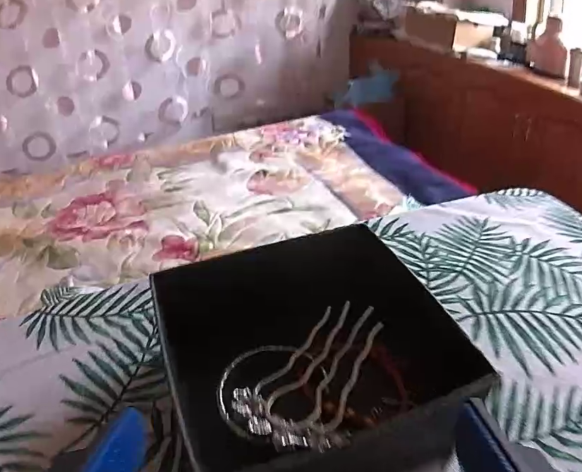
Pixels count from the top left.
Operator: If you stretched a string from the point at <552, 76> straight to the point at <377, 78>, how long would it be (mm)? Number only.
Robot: 753
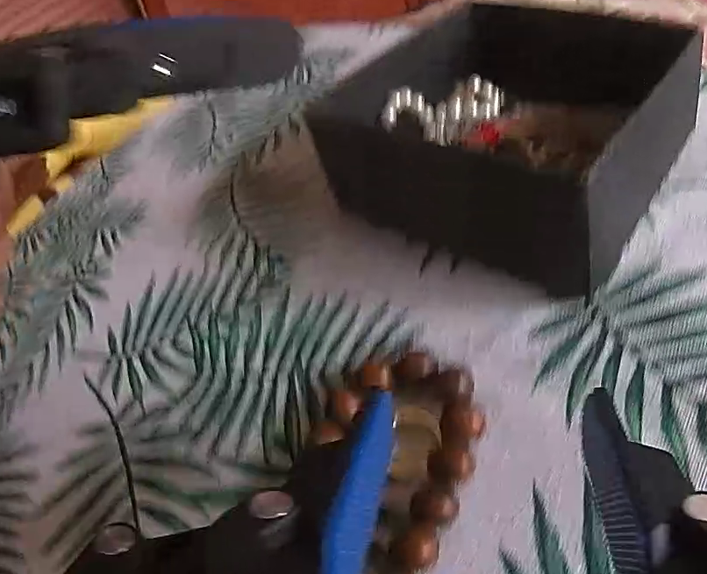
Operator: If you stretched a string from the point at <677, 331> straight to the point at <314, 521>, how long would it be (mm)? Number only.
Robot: 135
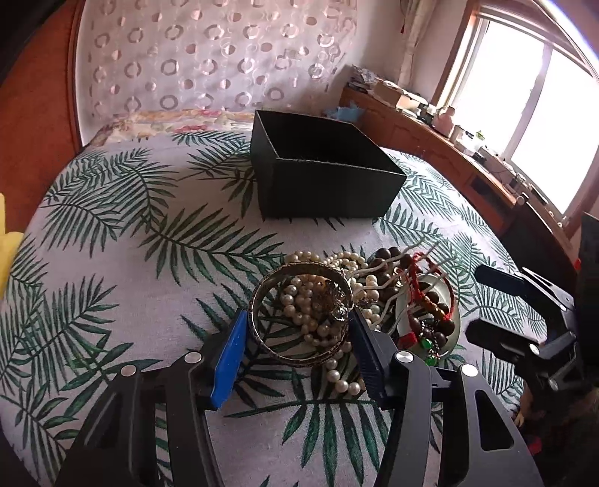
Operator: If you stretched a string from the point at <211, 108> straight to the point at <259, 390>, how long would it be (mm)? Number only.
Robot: 2119
